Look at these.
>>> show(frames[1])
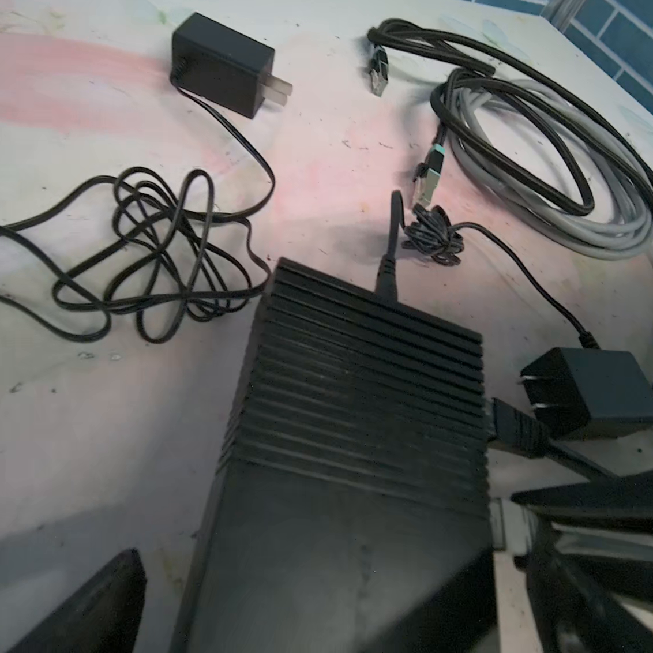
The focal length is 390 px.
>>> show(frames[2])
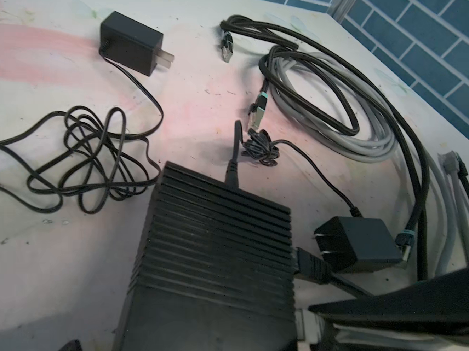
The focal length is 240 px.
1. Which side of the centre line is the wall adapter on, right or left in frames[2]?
Left
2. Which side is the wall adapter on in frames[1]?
Left
